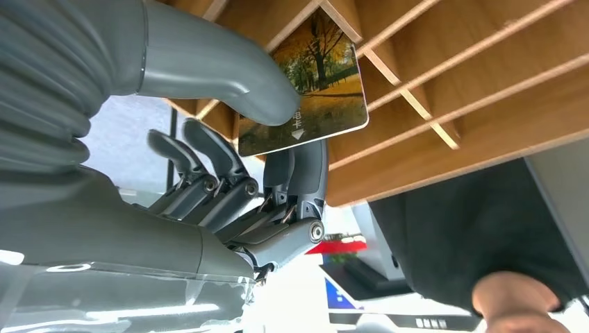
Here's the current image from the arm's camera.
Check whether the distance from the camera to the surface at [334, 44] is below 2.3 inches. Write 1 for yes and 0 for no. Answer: 0
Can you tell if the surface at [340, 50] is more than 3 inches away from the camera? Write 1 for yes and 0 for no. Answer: 1
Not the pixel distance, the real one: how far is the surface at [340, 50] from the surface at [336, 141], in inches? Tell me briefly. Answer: My estimate is 3 inches.
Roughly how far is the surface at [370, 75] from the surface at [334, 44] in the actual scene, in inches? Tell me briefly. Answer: Around 1 inch, point to point.
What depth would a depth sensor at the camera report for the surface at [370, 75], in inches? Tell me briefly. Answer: That's 5 inches.
